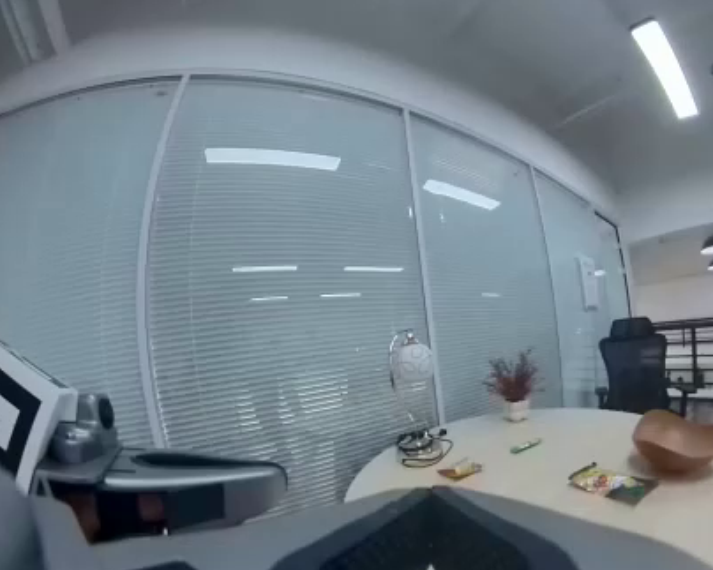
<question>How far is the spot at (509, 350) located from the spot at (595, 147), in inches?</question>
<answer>~126.9 inches</answer>
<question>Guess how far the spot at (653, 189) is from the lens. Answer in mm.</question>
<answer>~1942 millimetres</answer>
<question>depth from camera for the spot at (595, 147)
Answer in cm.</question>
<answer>~243.5 centimetres</answer>
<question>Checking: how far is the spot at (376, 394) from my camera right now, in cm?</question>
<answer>~98.8 centimetres</answer>
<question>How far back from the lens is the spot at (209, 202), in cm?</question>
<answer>~97.9 centimetres</answer>
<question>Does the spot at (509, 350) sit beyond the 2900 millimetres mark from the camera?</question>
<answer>no</answer>
